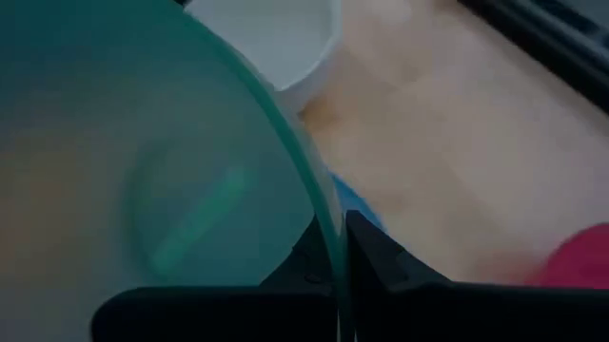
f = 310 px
Q: Which has the larger distance to the camera, pixel <124, 185> or pixel <525, 265>?
A: pixel <525, 265>
Q: Report the depth difference of pixel <181, 168> with respect to pixel <346, 219>. Measure in centimetres. Leave out the unit.
A: 5.0
Q: From where this photo was taken, how far away is pixel <559, 273>, in centimetres? Leave out the unit.
A: 19.4
Q: Find the distance between pixel <577, 18> and the camera. Measure in centimetres. Leave out the unit.
A: 26.4
Q: What is the distance between pixel <181, 168> and pixel <124, 185>, measured point to point, in centimetres? Leave out the unit.
A: 3.2
Q: How far from the camera would you say pixel <95, 140> is, in centimetres? Leave out the unit.
A: 14.2
